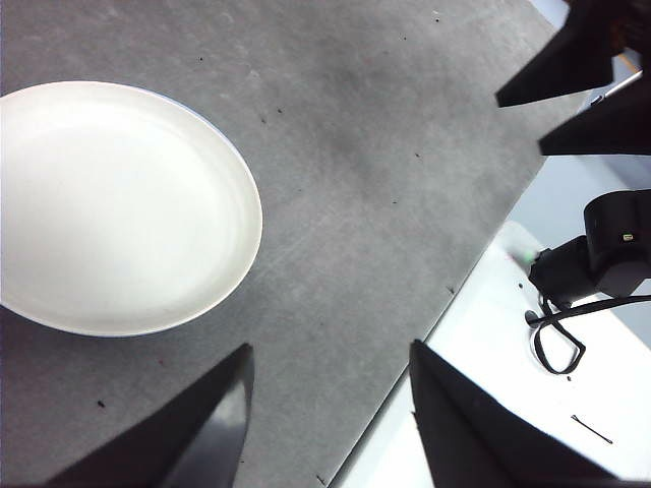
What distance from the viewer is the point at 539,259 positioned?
53.2cm

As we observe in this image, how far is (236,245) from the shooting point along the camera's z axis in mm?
350

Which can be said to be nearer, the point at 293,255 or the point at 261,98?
the point at 293,255

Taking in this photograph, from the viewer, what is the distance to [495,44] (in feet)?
2.338

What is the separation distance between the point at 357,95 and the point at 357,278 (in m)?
0.223

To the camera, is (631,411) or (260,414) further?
(631,411)

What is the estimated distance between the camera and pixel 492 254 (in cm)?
51.2

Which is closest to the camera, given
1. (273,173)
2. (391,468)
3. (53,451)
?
(53,451)

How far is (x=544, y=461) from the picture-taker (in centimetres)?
6.9

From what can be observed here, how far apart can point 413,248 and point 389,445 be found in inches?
7.35

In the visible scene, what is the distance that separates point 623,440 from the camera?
481mm

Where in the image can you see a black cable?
[558, 341]

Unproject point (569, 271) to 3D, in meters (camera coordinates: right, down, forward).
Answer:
(0.248, 0.029, 0.489)

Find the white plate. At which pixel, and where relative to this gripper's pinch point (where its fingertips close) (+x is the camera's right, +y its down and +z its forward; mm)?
(113, 208), offset (-161, -56, 215)

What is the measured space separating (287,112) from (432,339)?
26.1cm

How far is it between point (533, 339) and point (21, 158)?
479 mm

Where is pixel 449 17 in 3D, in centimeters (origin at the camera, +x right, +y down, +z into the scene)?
(17.0, -33.3, 68.2)

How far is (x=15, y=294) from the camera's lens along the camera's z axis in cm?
27.6

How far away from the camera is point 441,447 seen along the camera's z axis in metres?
0.095
